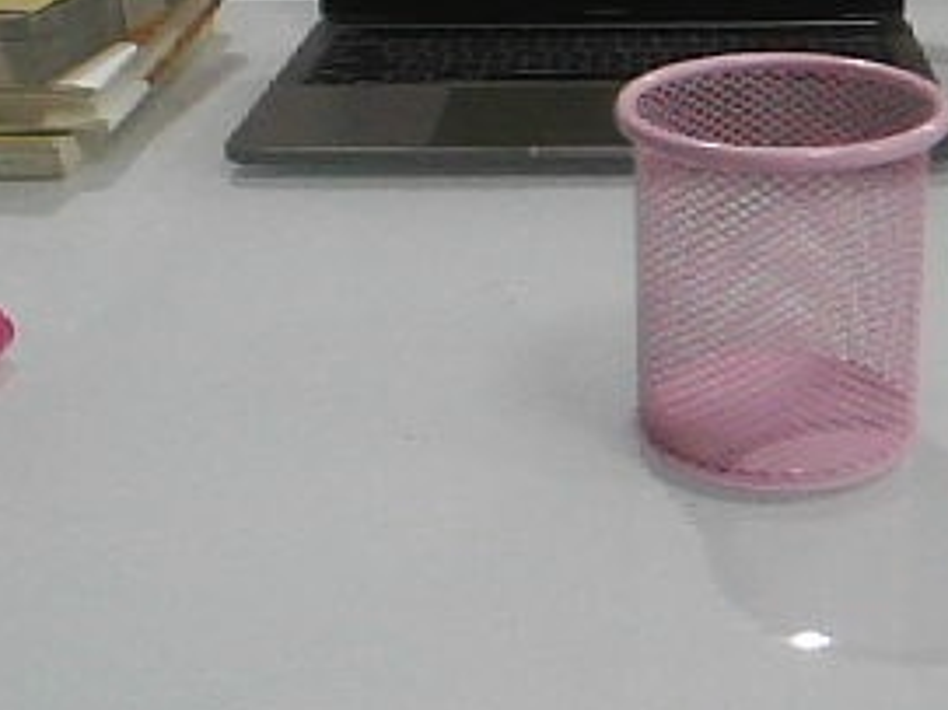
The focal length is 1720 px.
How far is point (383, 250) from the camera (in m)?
0.631
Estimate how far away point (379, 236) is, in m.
0.649
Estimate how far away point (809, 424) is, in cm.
45.3
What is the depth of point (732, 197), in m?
0.429
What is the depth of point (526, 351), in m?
0.556
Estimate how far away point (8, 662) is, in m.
0.401
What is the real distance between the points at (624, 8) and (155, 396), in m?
0.423
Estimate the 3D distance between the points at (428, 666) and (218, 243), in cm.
28.7
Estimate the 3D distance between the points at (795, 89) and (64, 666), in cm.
25.1
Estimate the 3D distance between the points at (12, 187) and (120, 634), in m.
0.339
